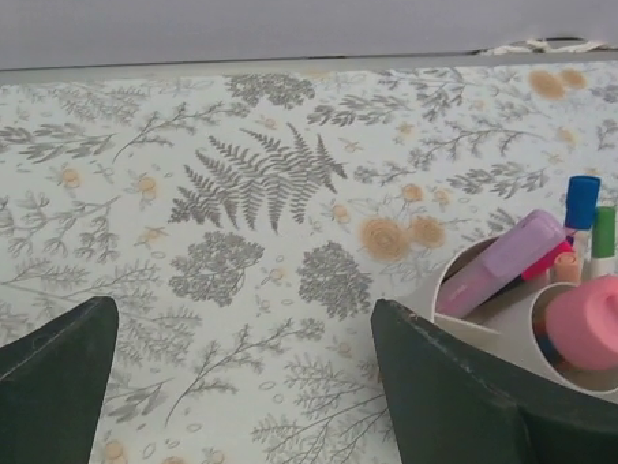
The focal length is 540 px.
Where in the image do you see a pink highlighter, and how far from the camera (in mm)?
(605,321), 264 mm

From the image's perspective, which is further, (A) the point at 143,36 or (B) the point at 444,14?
(B) the point at 444,14

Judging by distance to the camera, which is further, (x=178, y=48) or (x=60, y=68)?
(x=178, y=48)

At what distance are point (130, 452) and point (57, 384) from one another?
0.24 m

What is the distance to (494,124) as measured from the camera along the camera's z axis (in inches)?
21.39

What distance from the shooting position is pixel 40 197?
1.224 feet

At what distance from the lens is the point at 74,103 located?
1.379 ft

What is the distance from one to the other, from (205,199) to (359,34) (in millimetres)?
250

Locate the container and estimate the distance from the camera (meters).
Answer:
(478, 324), 0.330 meters

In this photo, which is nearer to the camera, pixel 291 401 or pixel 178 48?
pixel 291 401

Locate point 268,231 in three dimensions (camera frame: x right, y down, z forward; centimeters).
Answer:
(-3.2, 0.0, 41.4)

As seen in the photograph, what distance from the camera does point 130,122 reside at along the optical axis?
1.398 ft

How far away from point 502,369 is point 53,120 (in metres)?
0.41

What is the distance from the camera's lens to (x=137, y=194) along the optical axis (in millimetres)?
397

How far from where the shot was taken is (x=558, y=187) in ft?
1.72

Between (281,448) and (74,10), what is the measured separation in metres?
0.37

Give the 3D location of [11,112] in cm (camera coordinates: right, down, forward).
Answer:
(-23.5, -9.5, 40.0)

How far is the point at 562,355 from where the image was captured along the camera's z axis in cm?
28.3

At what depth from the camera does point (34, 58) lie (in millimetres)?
433
